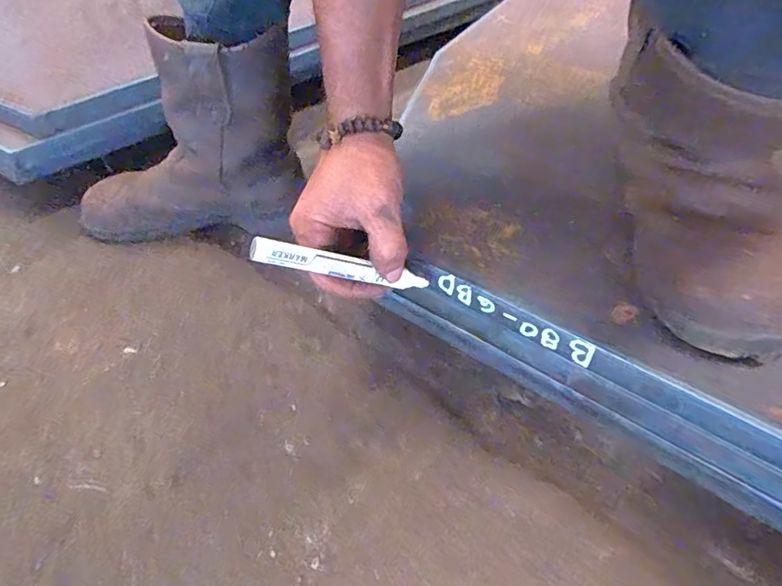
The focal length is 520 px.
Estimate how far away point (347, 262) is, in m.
0.339
